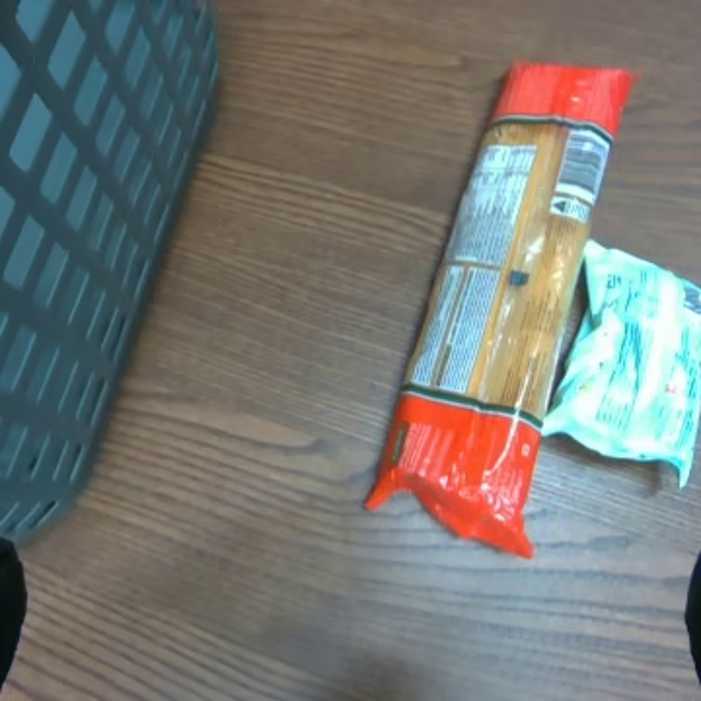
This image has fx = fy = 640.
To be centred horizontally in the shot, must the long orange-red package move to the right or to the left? Left.
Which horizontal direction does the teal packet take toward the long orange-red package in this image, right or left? Left.
